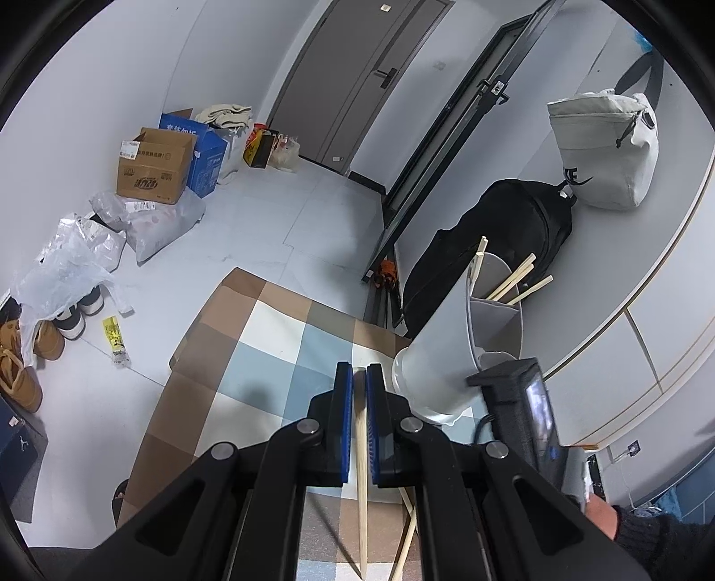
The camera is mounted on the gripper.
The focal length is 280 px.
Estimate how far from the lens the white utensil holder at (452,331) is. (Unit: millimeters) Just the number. 242
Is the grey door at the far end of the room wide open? No, it's closed.
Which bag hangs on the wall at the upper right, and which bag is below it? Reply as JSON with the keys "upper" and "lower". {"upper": "white bag", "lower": "black backpack"}
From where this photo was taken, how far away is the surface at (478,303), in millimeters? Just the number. 245
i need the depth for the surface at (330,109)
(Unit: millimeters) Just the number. 1858
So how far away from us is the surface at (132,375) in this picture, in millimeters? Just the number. 482
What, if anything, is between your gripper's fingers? A thin, light-coloured wooden stick is between the gripper's fingers.
